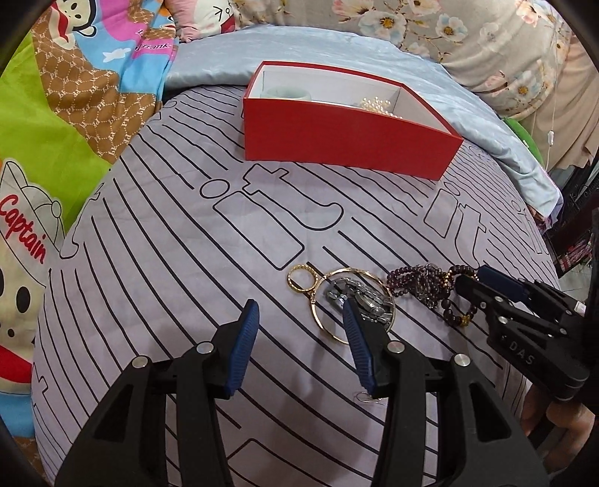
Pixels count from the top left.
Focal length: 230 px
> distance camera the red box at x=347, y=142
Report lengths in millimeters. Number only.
199
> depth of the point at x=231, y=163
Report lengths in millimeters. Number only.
206
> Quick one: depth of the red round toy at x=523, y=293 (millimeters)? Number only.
not in the image
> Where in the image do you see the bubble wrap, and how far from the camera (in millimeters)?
not in this picture
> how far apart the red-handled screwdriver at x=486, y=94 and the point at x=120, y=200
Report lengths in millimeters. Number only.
no red-handled screwdriver visible
